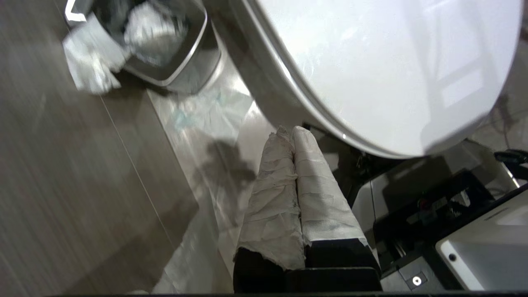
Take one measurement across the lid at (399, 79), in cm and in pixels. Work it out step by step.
Physical size ≈ 61.5 cm
Opposite edges: (246, 79), (507, 79)
Size in the image = 507 - 246 = 261 px
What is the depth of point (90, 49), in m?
0.49
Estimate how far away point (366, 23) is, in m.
0.38
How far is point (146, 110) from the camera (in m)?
0.74
